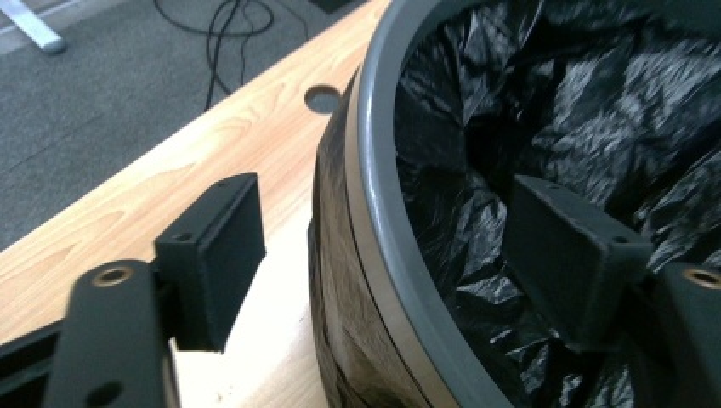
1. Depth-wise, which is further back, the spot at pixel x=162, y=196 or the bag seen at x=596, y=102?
The spot at pixel x=162, y=196
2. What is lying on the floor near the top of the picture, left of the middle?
Black cables
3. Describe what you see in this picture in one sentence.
A black two-fingered gripper is positioned over the grey rim of a bin lined with a black plastic bag, which stands on a light wooden surface above a grey carpet.
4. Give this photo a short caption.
Gripper at the rim of a lined bin
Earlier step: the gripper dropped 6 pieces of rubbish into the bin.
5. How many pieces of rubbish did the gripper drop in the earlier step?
6 pieces
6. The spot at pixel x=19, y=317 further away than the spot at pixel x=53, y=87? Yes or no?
No
